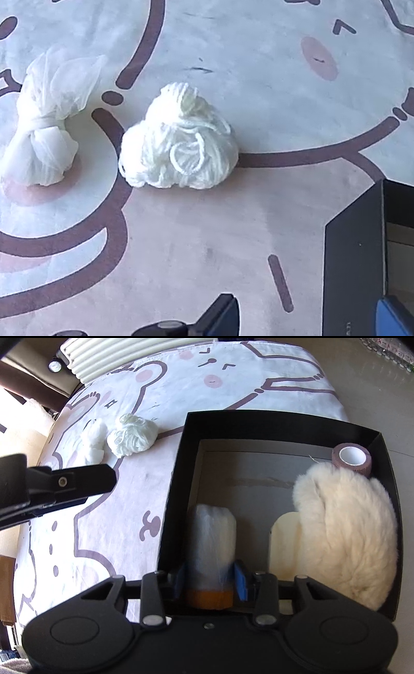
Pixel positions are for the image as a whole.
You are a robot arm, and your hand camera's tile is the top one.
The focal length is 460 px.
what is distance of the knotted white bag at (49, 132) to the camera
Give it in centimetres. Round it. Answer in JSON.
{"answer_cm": 25}
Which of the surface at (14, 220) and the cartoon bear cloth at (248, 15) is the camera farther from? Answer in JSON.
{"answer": "cartoon bear cloth at (248, 15)"}
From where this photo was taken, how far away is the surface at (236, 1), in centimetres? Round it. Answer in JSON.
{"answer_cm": 38}
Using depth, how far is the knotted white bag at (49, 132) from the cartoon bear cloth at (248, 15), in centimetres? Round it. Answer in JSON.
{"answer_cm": 21}
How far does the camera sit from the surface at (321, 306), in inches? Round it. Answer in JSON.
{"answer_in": 10}
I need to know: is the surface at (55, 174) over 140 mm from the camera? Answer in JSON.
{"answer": true}
